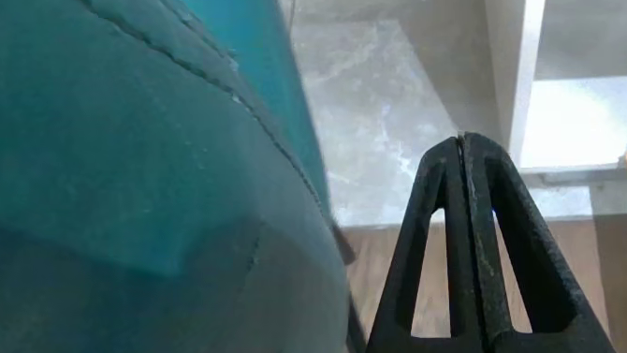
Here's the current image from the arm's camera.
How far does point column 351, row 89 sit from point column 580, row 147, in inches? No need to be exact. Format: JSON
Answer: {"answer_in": 16}
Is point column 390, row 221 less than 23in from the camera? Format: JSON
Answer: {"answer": false}
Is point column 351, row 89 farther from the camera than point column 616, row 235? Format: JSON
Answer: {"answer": true}
